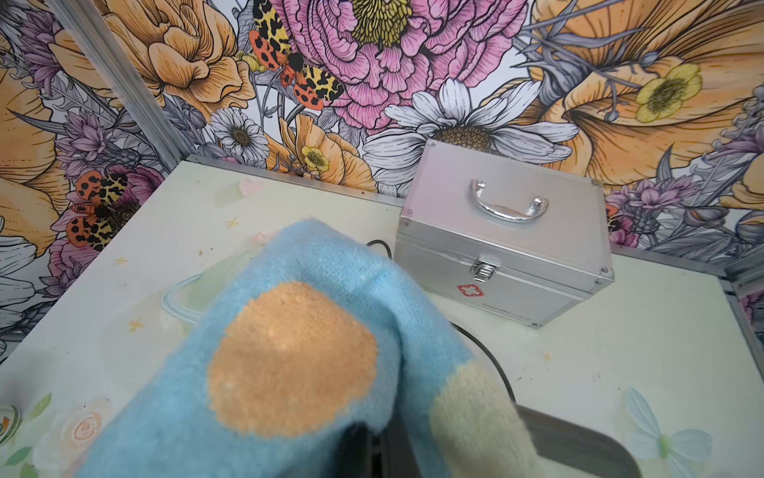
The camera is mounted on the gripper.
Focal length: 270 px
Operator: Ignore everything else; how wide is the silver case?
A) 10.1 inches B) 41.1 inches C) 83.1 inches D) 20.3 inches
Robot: A) 10.1 inches
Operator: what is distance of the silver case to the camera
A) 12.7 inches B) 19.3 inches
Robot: A) 12.7 inches
